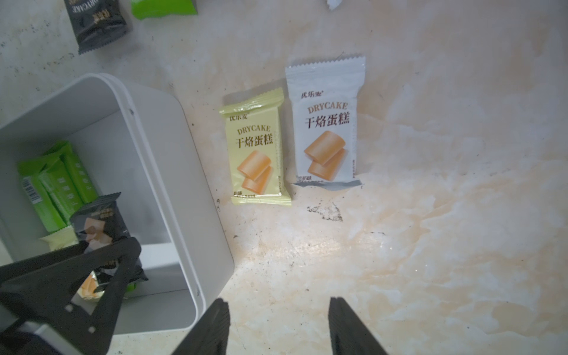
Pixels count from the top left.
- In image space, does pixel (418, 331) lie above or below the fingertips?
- Below.
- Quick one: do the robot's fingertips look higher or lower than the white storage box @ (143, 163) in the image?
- Lower.
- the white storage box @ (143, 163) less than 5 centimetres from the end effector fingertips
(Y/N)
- N.
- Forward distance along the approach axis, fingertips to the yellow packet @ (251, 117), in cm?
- 9.7 centimetres.
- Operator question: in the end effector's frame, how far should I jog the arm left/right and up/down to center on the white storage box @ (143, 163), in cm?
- 9.3 centimetres to the left; 4.0 centimetres up.
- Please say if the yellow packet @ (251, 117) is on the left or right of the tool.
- Left.
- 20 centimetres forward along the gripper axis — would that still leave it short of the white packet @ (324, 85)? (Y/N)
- N.
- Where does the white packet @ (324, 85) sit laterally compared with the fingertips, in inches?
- 1.2 inches to the right.
